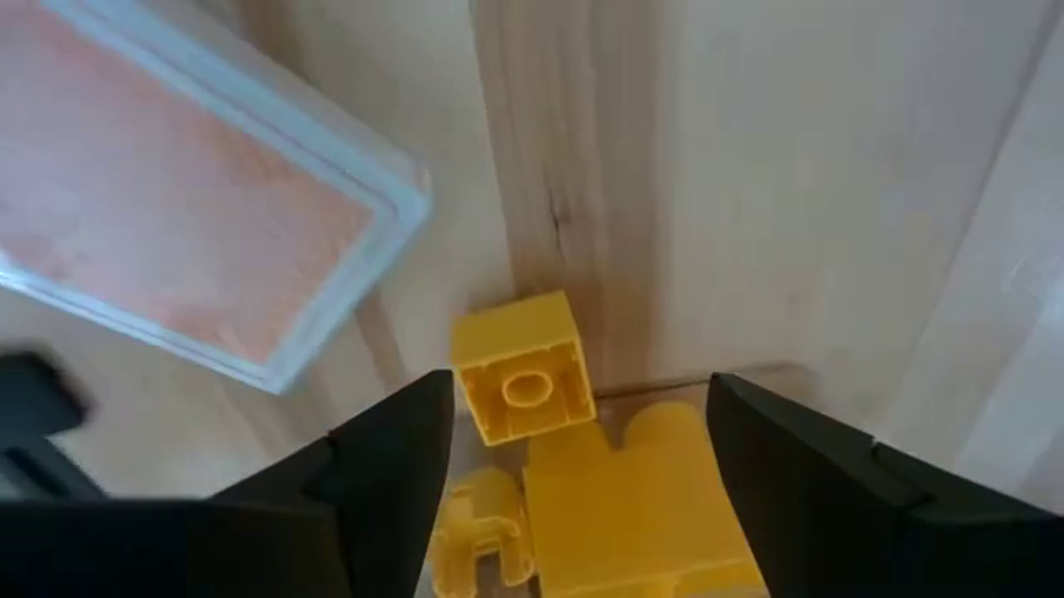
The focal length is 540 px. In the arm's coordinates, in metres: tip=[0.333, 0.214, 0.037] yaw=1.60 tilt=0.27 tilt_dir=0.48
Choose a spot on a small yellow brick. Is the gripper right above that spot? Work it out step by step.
Small yellow brick: at (522, 387)
Going straight down, the gripper lands at: (555, 300)
Error right in the image ~ -0.010 m
Error up in the image ~ -0.024 m
Image right, in the arm's axes = (cos(yaw), sin(yaw)) = (cos(1.60), sin(1.60)) = (-0.029, 1.000)
Image up, in the arm's axes = (-sin(yaw), cos(yaw)) = (-1.000, -0.029)
Move = error right * image right + error up * image up = -0.010 * (-0.029, 1.000) + (-0.024) * (-1.000, -0.029) = (0.024, -0.009) m
Target = tip + move = (0.333, 0.214) + (0.024, -0.009) = (0.357, 0.205) m
Length of the move = sqrt(0.024**2 + (-0.009)**2) = 0.026 m
Lined up (within 0.02 m)? 0.026 >= 0.02, so no
